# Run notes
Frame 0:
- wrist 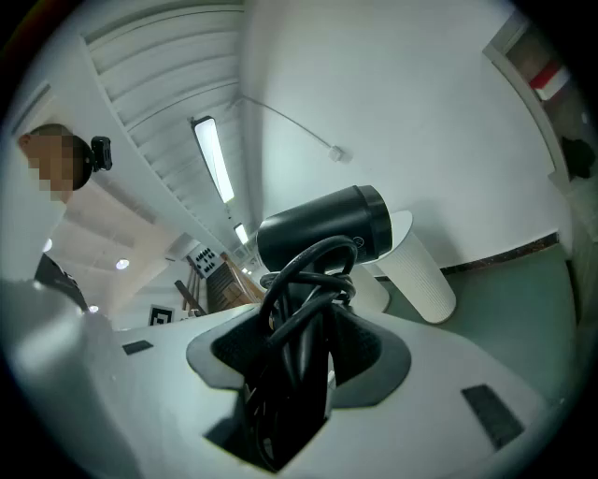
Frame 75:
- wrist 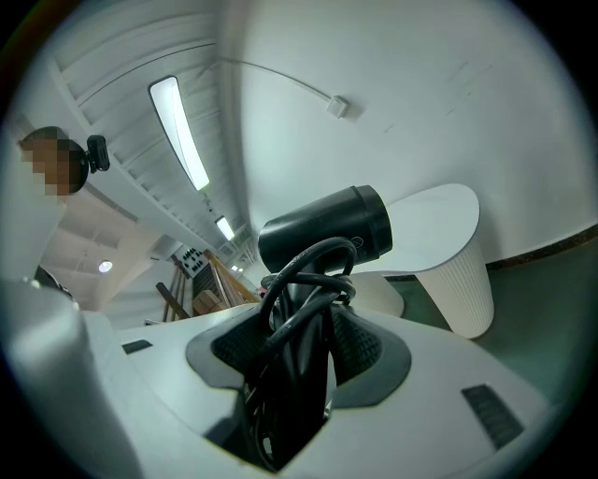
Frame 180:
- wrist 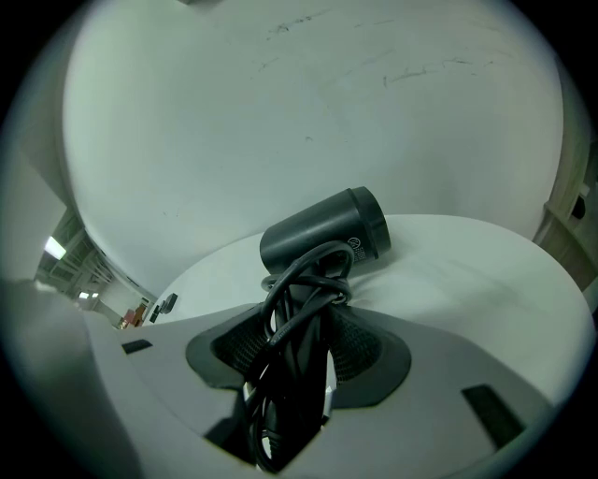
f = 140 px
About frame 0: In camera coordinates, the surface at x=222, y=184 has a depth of 155.9 cm.
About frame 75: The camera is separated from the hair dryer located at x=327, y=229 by 11.7 cm.
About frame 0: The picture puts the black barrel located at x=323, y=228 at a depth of 11.7 cm.
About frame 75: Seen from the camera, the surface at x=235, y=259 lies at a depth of 487.5 cm.
